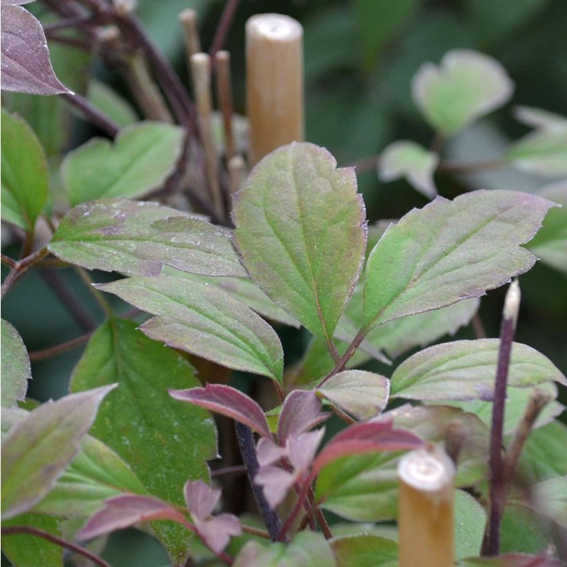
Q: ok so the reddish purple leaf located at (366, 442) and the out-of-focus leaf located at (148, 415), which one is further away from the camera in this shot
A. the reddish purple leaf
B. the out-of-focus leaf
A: B
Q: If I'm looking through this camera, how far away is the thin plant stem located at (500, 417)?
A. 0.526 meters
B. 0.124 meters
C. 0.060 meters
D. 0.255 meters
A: D
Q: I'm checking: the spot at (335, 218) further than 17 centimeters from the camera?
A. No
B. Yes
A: B
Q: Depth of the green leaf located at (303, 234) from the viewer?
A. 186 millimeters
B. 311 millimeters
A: B
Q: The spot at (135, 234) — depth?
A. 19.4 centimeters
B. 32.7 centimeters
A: B
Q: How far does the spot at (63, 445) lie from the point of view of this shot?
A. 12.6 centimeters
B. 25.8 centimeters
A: B
